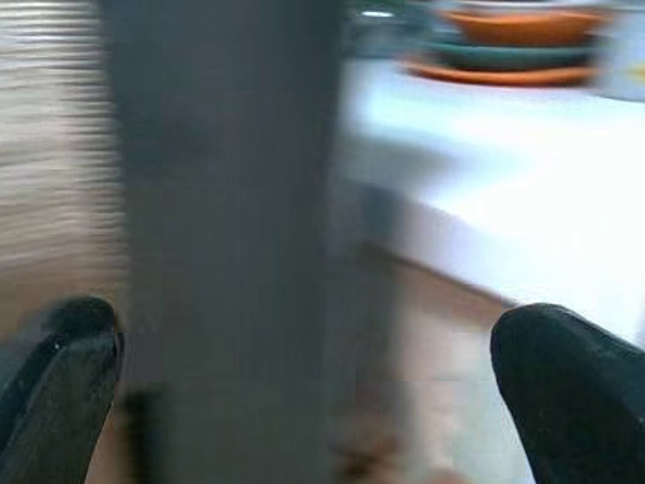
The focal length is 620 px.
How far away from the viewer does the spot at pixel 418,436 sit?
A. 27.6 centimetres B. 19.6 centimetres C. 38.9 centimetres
C. 38.9 centimetres

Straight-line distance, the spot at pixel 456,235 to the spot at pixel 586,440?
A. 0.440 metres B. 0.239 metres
B. 0.239 metres

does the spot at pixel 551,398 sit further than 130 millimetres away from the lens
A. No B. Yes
A. No

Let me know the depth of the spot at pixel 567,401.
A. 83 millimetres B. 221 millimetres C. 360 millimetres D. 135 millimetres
A. 83 millimetres

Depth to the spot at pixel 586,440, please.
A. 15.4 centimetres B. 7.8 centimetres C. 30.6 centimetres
B. 7.8 centimetres

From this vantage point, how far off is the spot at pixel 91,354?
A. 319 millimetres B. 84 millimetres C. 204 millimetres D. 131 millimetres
B. 84 millimetres

